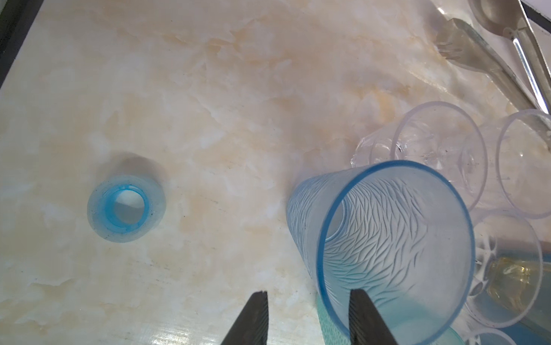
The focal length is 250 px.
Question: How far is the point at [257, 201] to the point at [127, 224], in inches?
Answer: Around 4.1 inches.

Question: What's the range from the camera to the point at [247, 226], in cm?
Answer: It's 24.0 centimetres away.

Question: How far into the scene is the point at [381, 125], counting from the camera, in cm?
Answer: Estimated at 25.6 centimetres.

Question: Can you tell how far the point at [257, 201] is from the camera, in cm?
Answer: I'd estimate 24.1 centimetres.

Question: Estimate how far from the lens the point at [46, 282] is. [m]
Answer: It's about 0.222 metres away.

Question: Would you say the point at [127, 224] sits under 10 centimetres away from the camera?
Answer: no

